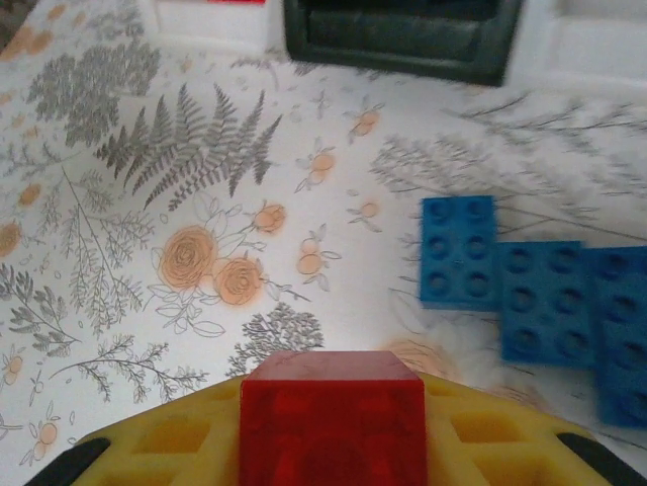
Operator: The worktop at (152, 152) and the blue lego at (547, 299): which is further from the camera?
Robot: I'd go with the worktop.
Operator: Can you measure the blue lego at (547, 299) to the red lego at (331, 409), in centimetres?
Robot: I'd say 11.8cm.
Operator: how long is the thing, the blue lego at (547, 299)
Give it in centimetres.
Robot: I'd guess 4.7cm.
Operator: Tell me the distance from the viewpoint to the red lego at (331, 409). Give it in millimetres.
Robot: 66mm.
